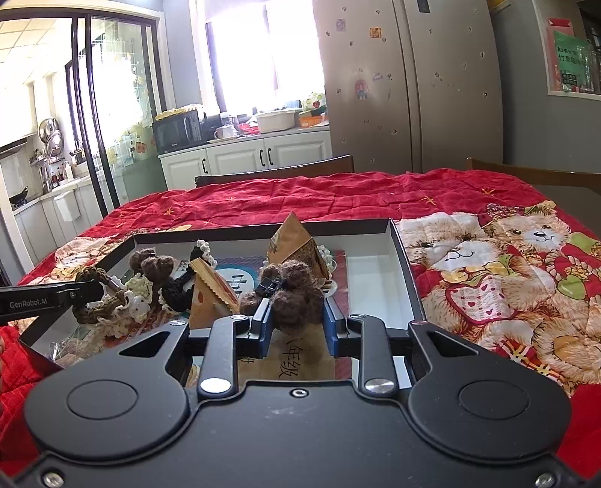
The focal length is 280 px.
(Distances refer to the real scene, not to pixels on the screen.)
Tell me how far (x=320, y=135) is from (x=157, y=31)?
72.33 inches

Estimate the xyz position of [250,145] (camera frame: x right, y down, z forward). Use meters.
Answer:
(-0.321, -0.605, 1.770)

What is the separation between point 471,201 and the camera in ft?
1.184

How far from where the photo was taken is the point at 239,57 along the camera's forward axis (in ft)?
6.387

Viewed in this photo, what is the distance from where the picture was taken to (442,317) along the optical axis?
0.606 feet

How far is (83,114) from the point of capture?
1.306 meters

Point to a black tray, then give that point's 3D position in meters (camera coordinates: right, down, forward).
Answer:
(404, 263), at (0.079, 0.020, 0.201)

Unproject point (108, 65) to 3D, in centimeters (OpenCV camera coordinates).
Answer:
(-147.2, -132.0, 147.3)

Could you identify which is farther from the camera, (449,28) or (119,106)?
(119,106)

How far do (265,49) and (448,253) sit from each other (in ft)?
7.419

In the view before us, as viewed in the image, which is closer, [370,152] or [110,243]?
[110,243]

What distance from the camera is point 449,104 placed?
3.563 ft

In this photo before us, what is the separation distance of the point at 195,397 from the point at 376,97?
4.471 feet

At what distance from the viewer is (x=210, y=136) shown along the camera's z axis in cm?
193.0

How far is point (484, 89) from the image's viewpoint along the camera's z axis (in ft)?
3.282

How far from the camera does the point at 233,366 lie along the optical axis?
2.53 inches

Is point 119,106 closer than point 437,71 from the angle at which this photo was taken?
No

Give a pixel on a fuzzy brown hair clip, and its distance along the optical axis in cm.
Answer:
(297,297), 13.6 cm

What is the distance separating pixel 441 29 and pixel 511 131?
2.030 feet
